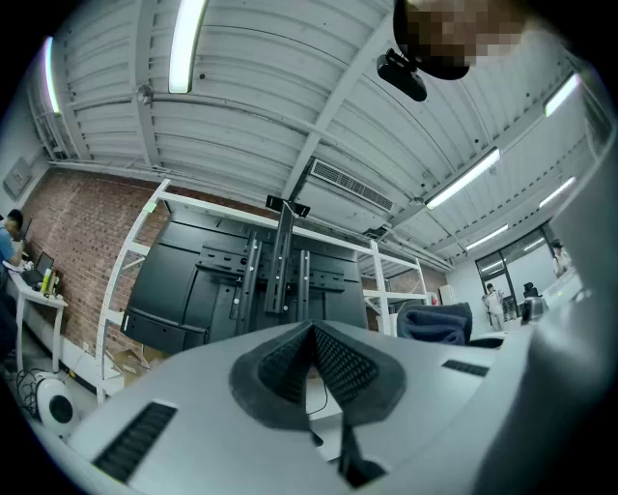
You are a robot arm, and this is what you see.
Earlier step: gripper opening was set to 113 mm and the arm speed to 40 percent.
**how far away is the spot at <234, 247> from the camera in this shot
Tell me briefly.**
About 57.2 centimeters.

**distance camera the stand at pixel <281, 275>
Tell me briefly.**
Close to 59.2 centimeters.

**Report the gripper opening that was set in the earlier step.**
113 mm

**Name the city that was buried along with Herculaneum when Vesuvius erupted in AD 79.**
Pompeii

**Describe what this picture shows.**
A fisheye view from a gripper with black ridged fingers shows a workspace with the back of a large black screen on a white frame, a dark blue folded cloth, a brick wall, a white ribbed ceiling with long lights, and a few people in the background.

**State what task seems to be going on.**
Unclear; the gripper isn't visibly holding anything.

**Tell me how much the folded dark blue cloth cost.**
I can't tell its price from a photo.

